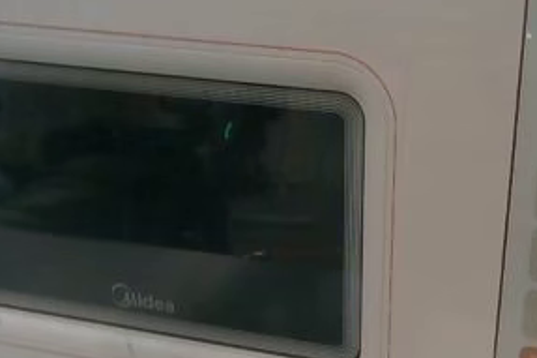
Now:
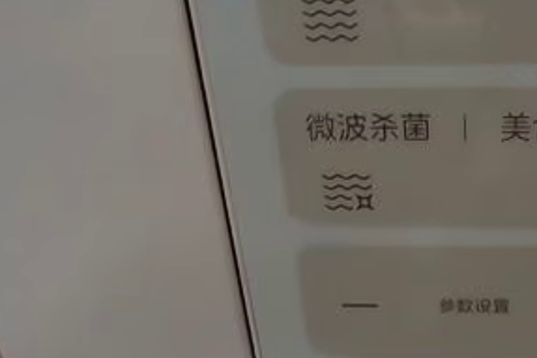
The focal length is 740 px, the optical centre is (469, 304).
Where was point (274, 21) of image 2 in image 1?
out of view
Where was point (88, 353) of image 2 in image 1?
[425, 323]
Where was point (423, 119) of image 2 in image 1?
out of view
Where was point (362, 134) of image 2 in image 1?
out of view
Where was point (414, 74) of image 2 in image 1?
out of view
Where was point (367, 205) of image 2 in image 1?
out of view
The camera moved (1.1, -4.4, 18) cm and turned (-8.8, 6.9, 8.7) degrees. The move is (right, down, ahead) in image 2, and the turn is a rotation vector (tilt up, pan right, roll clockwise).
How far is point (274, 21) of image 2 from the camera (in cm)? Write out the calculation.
Match in image 1: out of view, so can't triangulate
Estimated depth ≈ 10.5 cm
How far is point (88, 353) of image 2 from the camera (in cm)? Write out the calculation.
Match in image 1: (425, 323)
Lens distortion: small
Without the rotation = (425, 323) rotated by (8.8, -6.9, -8.7) degrees = (329, 222)
Parallax in x = 329 - 88 = 241 px
Pixels from centre = 329 - 469 = -140 px
Depth = (focal length * move right - pixels from centre * move ahead) / parallax = (740 * 1.1 - (-140) * 18) / 241 = (814 - (-2520)) / 241 = 3334 / 241 = 13.8 cm
